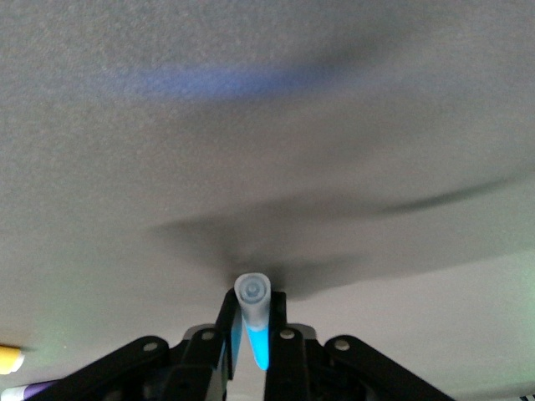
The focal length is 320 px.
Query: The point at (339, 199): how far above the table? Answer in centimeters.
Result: 0.0 centimeters
